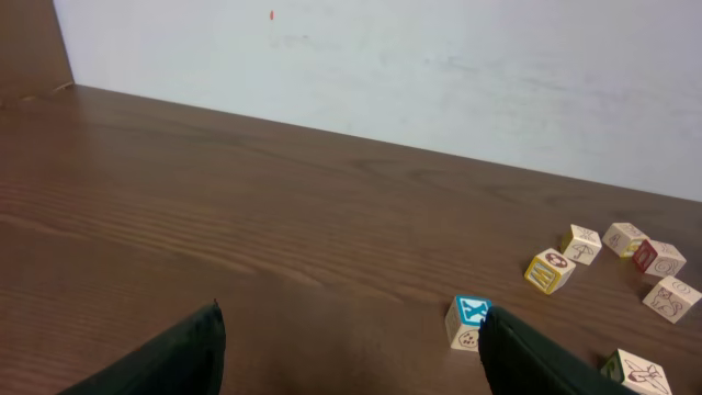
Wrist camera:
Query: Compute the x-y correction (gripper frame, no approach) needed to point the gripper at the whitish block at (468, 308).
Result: 9.2 cm right, then 13.0 cm down
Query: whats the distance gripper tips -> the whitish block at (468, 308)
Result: about 21.5 cm
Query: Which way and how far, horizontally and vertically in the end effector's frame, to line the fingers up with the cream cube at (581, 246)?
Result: 25.4 cm right, then 14.8 cm down
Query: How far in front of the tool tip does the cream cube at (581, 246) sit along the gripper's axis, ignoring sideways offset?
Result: about 25.9 cm
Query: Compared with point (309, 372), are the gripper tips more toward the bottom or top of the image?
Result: top
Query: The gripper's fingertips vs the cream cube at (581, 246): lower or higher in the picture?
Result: lower
